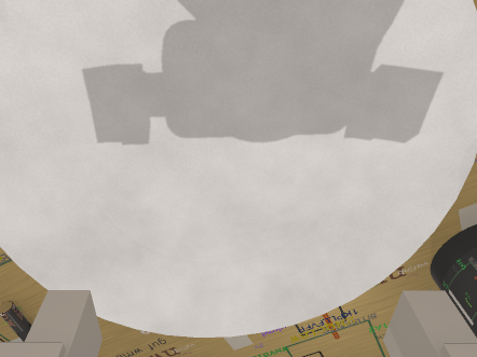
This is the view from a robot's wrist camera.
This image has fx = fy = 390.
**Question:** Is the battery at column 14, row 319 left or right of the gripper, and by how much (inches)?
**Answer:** left: 5.5in

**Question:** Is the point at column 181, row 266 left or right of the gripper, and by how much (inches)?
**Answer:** left: 1.1in

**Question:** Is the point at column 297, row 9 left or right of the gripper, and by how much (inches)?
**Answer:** right: 1.0in

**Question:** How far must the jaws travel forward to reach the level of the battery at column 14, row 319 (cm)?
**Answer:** 9.0cm

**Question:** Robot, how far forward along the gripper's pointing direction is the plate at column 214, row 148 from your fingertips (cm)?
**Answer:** 9.8cm

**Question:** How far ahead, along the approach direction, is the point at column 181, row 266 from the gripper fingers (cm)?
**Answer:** 9.8cm

